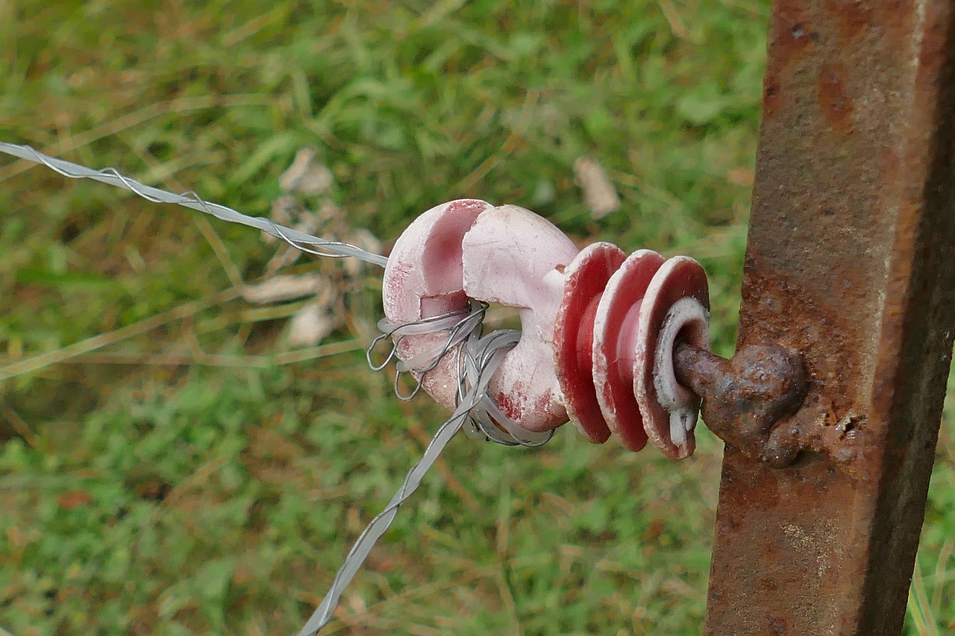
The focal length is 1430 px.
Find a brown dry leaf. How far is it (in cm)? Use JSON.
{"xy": [283, 288], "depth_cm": 64.0}
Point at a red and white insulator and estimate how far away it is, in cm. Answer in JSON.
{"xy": [561, 323], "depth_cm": 26.2}
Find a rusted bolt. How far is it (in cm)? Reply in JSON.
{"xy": [747, 395], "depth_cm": 25.0}
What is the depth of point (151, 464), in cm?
58.1
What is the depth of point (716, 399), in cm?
25.4
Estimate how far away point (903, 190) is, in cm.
23.2
